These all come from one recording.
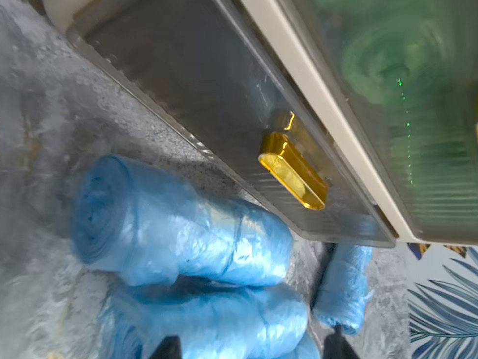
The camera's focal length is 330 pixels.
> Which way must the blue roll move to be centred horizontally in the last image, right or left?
right
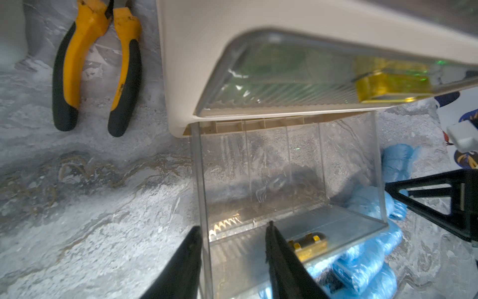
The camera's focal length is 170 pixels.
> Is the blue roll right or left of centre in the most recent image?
right
